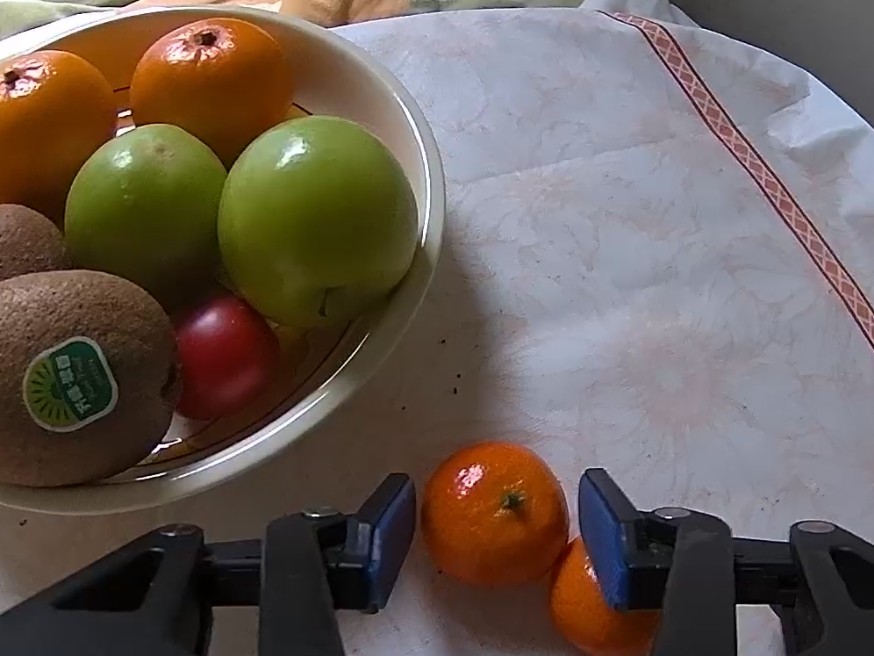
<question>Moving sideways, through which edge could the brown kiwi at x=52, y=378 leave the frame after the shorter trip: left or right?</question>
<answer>left</answer>
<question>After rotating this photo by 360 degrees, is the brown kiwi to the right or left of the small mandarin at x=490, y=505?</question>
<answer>left</answer>
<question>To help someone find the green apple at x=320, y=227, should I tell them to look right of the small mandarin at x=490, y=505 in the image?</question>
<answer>no</answer>
